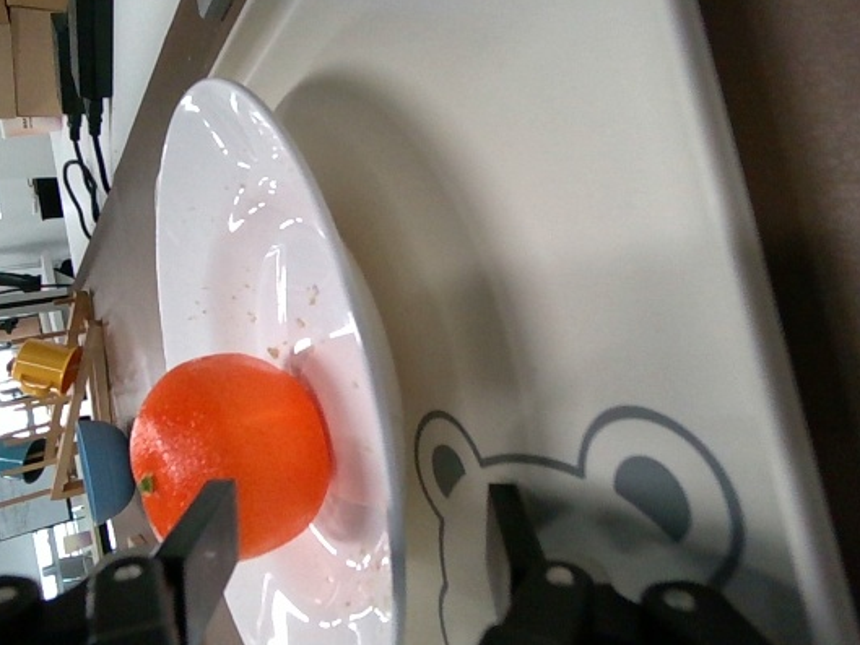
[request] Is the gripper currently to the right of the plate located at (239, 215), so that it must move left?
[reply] Yes
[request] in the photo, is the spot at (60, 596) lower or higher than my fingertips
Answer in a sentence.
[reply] In the photo, the spot at (60, 596) appears lower than the fingertips.
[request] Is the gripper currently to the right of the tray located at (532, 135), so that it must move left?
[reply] No
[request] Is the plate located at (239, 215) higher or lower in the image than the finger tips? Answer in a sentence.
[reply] In the image, the plate located at (239, 215) appears higher than the finger tips.
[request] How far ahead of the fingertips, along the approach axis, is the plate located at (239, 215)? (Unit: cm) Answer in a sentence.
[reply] In the pointing direction, the distance still to close between the jaws and the plate located at (239, 215) is 10.5 centimeters.
